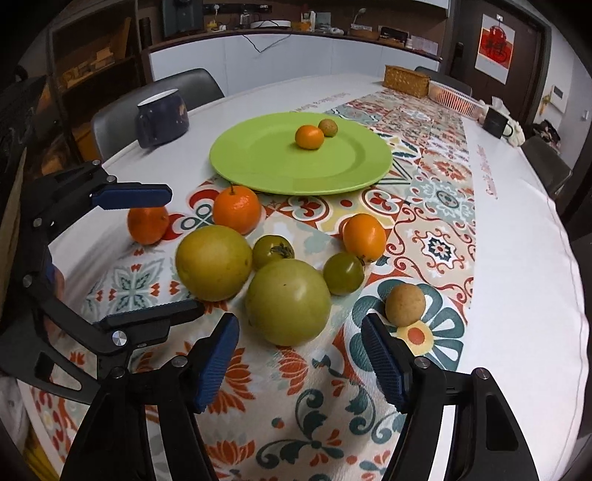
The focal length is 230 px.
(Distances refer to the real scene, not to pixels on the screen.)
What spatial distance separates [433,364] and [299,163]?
9.39 inches

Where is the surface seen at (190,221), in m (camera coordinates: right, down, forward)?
(-0.105, -0.032, 0.200)

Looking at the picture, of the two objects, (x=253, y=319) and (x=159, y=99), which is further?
(x=159, y=99)

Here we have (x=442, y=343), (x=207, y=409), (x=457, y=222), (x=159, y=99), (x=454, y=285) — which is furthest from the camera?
(x=159, y=99)

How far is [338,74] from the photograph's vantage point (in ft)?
2.500

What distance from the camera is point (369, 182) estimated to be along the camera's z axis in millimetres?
204

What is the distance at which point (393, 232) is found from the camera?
0.640 ft

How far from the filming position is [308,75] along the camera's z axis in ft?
4.395

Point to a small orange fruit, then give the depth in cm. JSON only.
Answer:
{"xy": [309, 136], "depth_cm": 25.0}

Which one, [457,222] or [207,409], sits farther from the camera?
[457,222]

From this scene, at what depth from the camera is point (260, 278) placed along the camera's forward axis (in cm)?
11.9

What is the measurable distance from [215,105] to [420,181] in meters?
0.487

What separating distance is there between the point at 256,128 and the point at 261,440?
1.164 ft

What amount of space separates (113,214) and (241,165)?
0.175 m

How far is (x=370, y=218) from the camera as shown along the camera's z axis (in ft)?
0.532

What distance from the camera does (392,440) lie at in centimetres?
9.7

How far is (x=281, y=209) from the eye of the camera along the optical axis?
0.208m

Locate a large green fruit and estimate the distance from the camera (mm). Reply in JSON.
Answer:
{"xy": [288, 302], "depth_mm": 110}

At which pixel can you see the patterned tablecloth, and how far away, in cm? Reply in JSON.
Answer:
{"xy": [437, 236], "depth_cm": 19.5}

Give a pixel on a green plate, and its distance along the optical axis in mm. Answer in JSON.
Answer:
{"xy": [259, 162], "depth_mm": 249}

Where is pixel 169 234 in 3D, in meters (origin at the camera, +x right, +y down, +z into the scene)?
(-0.123, -0.019, 0.190)
